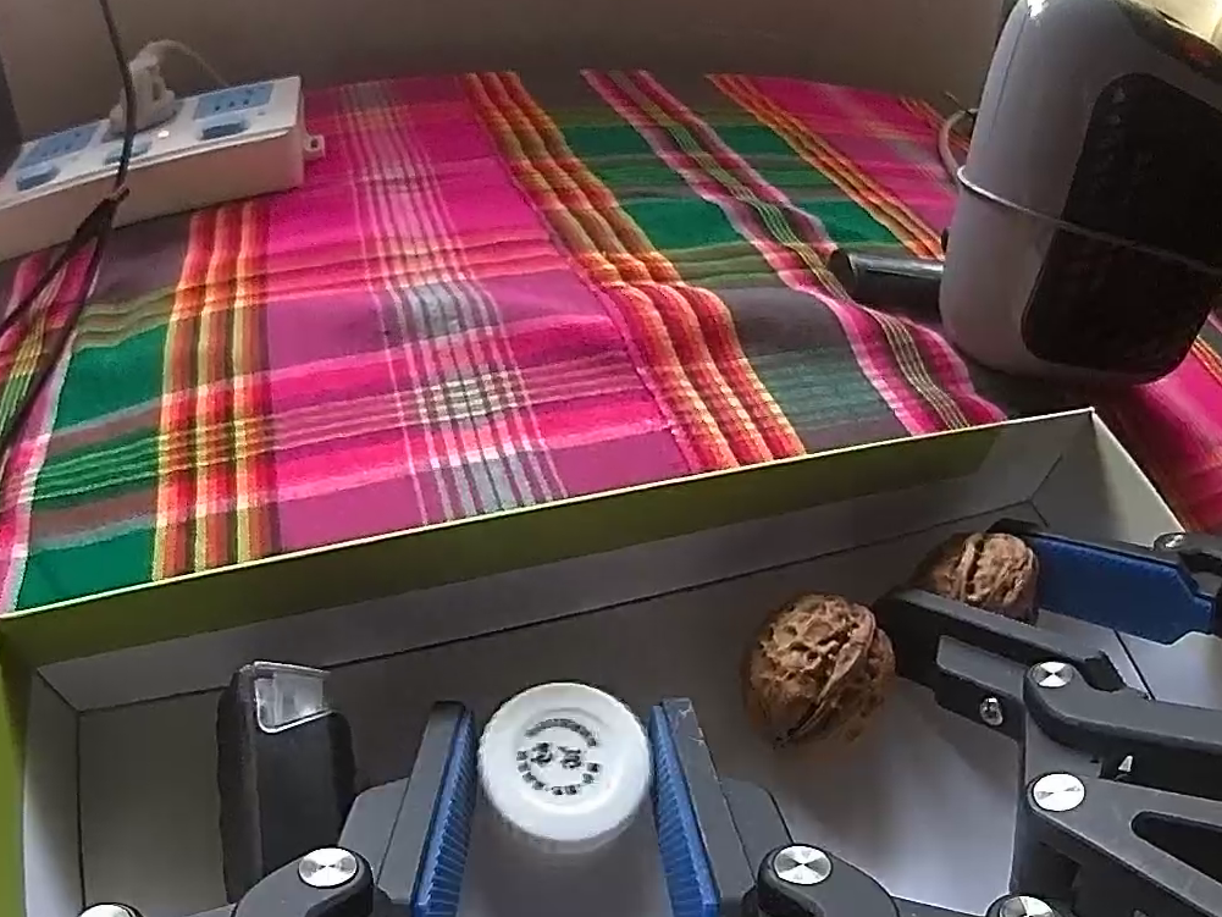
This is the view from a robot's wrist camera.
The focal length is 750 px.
Give me the depth of the plaid cloth. In centimeters, please. No need to be exact.
21 centimeters
how far the plaid cloth @ x=523, y=293 from the white bottle cap @ x=563, y=756
In centimeters, please. No need to be exact.
15 centimeters
5 centimeters of clearance, enough for the white bottle cap? (yes/no)
Yes
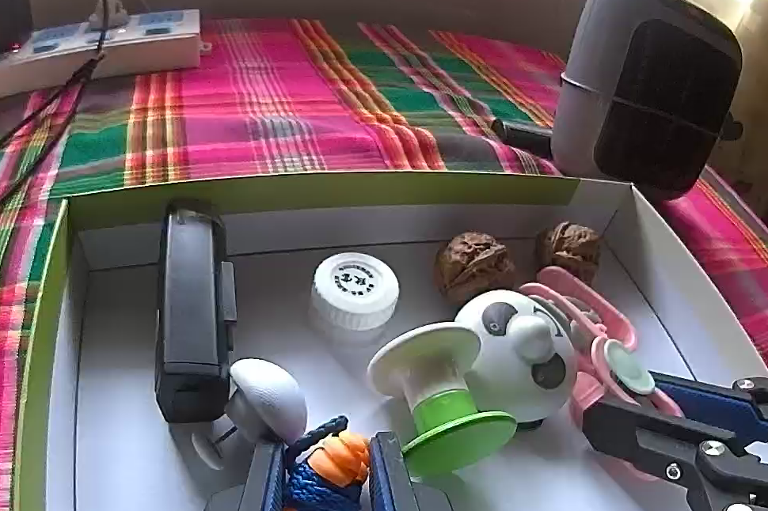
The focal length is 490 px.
Give me the depth of the knotted toy @ x=323, y=484. In centimeters, please. No need to be exact.
11 centimeters
how far the knotted toy @ x=323, y=484 from the white round cap @ x=354, y=288
In centimeters, please. No need to be exact.
6 centimeters
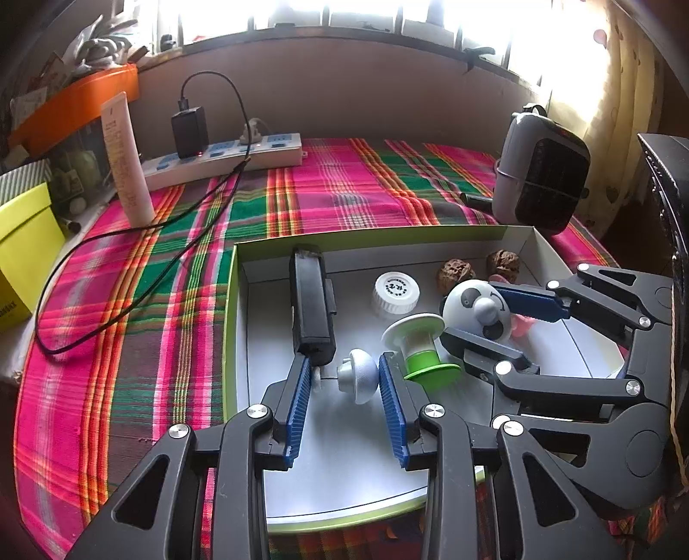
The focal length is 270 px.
Give me the depth of the white cap @ x=395, y=290. In centimeters, please. No need to be exact.
15 centimeters
how far the white power strip @ x=276, y=150 from the pale tube @ x=137, y=210
In centimeters, please. No need to be exact.
18 centimeters
